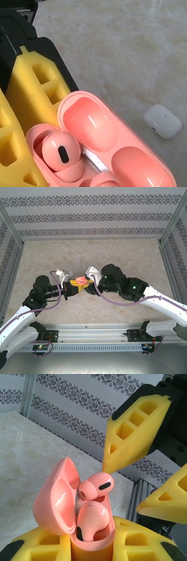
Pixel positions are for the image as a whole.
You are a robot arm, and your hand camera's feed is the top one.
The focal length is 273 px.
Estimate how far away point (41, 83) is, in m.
0.131
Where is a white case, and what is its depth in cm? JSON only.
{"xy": [162, 121], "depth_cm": 43.8}
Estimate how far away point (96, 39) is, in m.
0.566
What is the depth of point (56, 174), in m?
0.105
